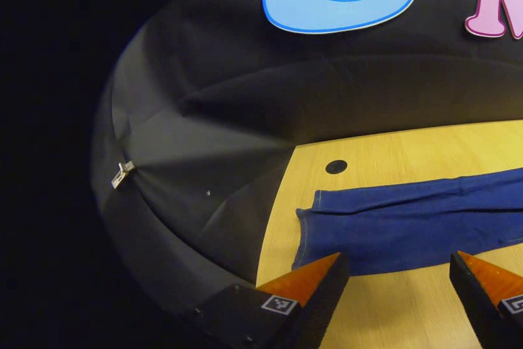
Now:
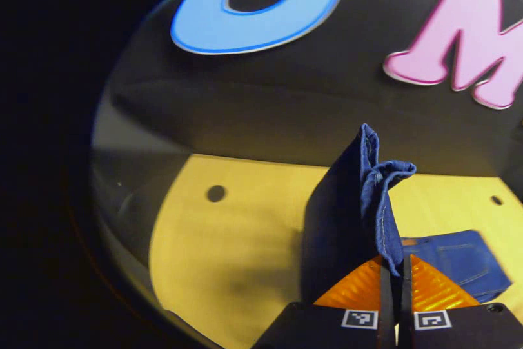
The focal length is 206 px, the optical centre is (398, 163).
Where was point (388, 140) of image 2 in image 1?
[481, 89]
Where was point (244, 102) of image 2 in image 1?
[356, 75]
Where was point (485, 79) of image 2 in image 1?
out of view
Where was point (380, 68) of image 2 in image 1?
[463, 29]
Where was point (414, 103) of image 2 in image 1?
[492, 54]
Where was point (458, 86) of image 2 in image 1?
[517, 35]
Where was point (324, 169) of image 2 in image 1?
[430, 129]
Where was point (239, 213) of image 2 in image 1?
[369, 175]
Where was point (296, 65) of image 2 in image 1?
[400, 35]
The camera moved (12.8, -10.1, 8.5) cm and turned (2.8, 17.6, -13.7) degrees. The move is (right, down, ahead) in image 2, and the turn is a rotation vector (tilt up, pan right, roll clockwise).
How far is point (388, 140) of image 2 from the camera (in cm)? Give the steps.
In image 1: (481, 89)
Lens distortion: too large to triangulate
Depth ≈ 46.2 cm
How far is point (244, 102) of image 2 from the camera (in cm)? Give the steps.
In image 1: (356, 75)
Lens distortion: too large to triangulate
Depth ≈ 29.1 cm
